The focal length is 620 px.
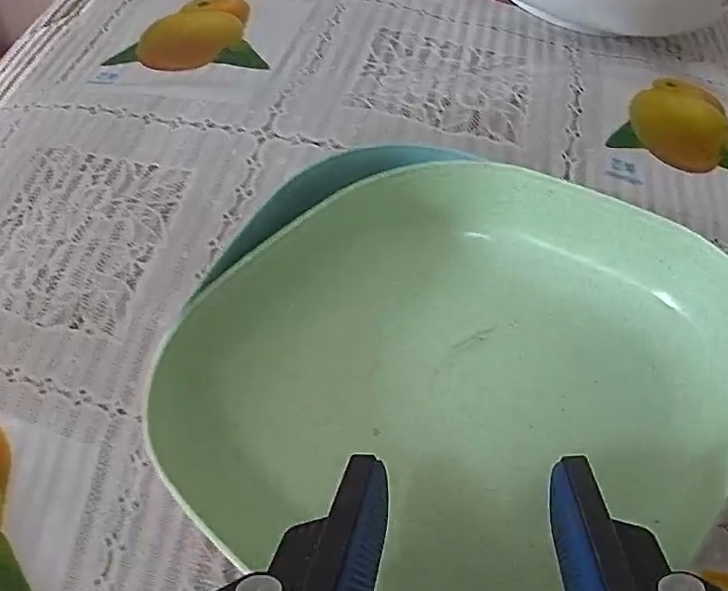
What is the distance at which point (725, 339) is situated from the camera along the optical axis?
153mm

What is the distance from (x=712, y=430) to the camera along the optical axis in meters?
0.144

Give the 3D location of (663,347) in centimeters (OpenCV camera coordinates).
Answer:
(8.9, 1.5, 16.7)

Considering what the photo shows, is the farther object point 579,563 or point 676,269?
point 676,269

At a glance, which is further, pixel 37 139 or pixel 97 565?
pixel 37 139

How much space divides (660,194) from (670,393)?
117 millimetres

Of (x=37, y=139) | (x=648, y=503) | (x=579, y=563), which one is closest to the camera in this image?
(x=579, y=563)

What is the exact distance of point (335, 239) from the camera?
19.3cm

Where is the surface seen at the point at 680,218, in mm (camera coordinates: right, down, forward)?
(133, -34, 235)

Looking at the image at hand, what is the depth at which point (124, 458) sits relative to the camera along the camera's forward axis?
176mm

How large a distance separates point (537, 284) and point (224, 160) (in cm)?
13.2

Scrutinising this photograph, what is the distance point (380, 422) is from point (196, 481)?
0.055 m

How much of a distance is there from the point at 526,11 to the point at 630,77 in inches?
2.94

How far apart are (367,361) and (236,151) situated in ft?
0.368

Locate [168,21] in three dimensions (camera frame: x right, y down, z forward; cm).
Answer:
(-10.9, -14.5, 29.4)

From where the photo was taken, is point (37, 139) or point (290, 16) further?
point (290, 16)

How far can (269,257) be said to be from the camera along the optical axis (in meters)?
0.184

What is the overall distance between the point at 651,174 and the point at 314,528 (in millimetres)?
223

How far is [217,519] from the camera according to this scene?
136mm

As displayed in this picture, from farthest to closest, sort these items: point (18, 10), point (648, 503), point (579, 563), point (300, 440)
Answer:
1. point (18, 10)
2. point (300, 440)
3. point (648, 503)
4. point (579, 563)

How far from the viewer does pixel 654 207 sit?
0.238m

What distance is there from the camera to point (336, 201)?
0.193 meters

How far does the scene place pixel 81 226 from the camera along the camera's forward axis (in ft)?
0.725
